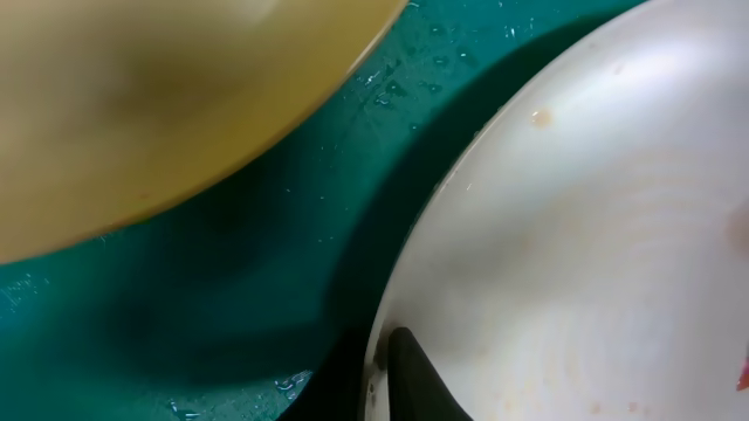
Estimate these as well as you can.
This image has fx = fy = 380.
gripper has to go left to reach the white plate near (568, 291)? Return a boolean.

False

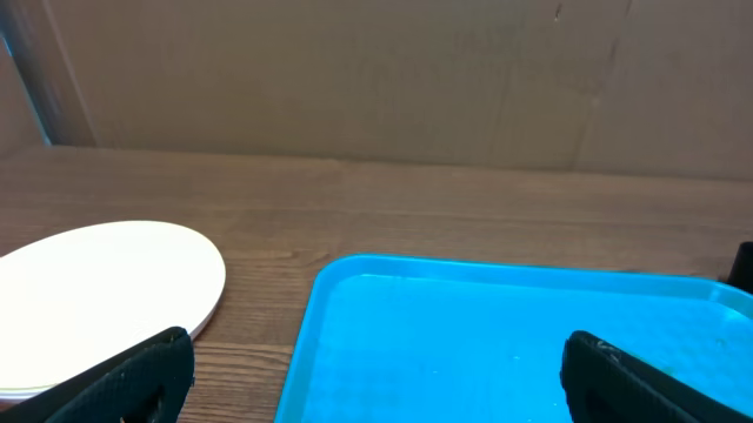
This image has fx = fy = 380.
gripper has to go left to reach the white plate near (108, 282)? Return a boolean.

True

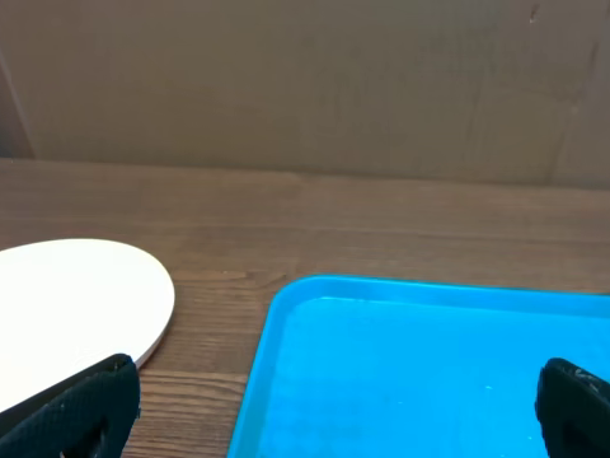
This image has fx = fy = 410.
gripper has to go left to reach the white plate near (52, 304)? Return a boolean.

True

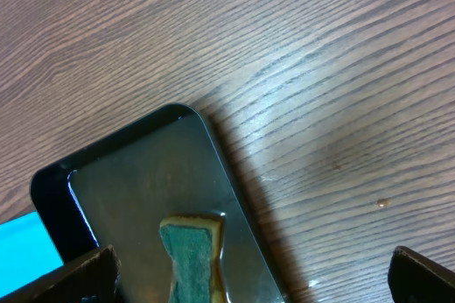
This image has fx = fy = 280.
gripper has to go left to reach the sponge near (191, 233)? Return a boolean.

True

